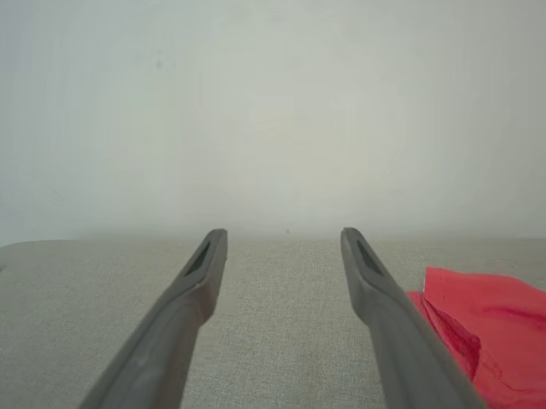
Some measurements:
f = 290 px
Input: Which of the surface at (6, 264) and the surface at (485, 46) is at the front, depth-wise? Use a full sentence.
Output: Between the surface at (6, 264) and the surface at (485, 46), the one closer to the camera is the surface at (485, 46).
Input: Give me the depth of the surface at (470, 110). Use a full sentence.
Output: The camera sees the surface at (470, 110) at a depth of 36.5 cm.
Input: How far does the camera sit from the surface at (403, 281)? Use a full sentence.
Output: The picture puts the surface at (403, 281) at a depth of 29.4 cm.
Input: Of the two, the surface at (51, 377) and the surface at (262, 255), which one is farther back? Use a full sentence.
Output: From the camera's viewpoint, the farther of the surface at (51, 377) and the surface at (262, 255) is the surface at (262, 255).
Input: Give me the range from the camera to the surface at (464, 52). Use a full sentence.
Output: The distance from the camera to the surface at (464, 52) comes out to 33.5 cm.
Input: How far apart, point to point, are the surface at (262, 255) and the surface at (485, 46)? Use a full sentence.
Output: The vector from the surface at (262, 255) to the surface at (485, 46) has a length of 38.0 cm.
